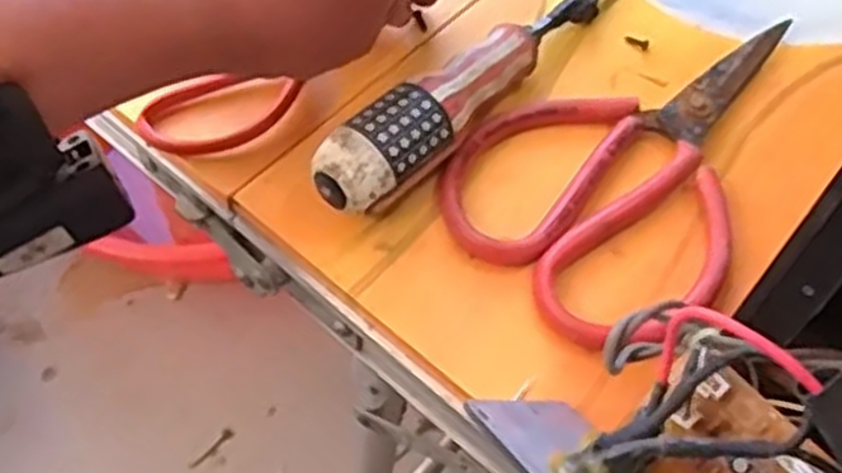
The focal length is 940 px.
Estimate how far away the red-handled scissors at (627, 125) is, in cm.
37.9
